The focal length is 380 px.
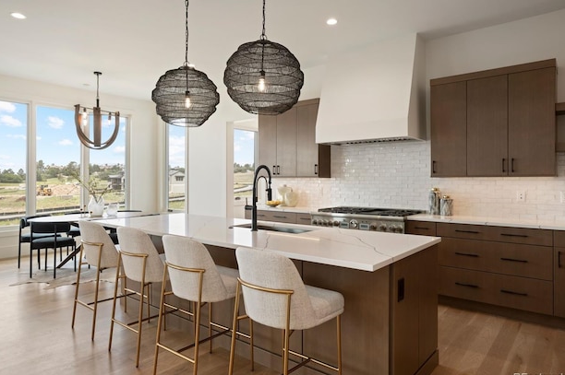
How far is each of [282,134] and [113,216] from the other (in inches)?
106

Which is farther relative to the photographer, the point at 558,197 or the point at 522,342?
the point at 558,197

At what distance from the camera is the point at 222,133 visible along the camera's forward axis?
23.1ft

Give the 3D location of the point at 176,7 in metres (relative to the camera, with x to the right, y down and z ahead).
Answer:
(-1.03, -1.75, 3.68)

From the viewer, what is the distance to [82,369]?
8.48ft

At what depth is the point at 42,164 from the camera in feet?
21.4

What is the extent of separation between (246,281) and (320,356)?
0.79 metres

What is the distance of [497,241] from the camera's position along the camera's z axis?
364 centimetres

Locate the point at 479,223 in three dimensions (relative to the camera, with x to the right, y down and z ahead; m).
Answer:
(1.93, 0.35, 3.73)

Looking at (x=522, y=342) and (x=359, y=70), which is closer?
(x=522, y=342)

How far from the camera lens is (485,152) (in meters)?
3.98

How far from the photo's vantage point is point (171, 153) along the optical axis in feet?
26.7

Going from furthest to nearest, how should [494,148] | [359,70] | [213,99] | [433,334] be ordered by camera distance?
[359,70]
[494,148]
[213,99]
[433,334]

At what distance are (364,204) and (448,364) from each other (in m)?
2.73

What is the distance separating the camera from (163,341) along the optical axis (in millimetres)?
3048

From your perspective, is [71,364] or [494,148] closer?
[71,364]

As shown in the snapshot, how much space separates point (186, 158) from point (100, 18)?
4.00 meters

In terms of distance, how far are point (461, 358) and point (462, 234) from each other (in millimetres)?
1416

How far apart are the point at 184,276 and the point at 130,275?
716 mm

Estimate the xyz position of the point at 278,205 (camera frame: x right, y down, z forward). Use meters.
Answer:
(-0.07, 0.28, 5.84)

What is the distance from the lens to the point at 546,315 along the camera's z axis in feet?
11.4

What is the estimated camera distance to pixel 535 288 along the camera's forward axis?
3.46m

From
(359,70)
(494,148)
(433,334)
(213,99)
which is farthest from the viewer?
(359,70)
